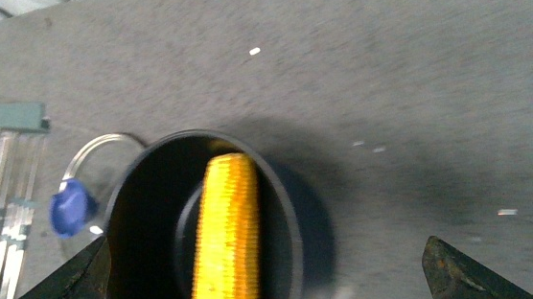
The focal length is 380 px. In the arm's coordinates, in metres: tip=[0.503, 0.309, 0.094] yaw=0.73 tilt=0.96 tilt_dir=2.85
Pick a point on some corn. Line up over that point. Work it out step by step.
Corn: at (224, 286)
Where the gripper would land: (412, 255)
Offset right in the picture ≈ -0.114 m
Offset up in the picture ≈ -0.022 m
Picture right, in the arm's axes = (cos(yaw), sin(yaw)) = (cos(0.73), sin(0.73)) = (0.745, 0.667)
Picture up, in the arm's axes = (-sin(yaw), cos(yaw)) = (-0.667, 0.745)
Move = offset right * picture right + offset up * picture up = -0.114 * (0.745, 0.667) + (-0.022) * (-0.667, 0.745) = (-0.070, -0.092) m
New position = tip + move = (0.503, 0.309) + (-0.070, -0.092) = (0.433, 0.217) m
Length of the move = sqrt((-0.070)^2 + (-0.092)^2) = 0.116 m
Lined up before the move (within 0.02 m)? 0.116 >= 0.02, so no
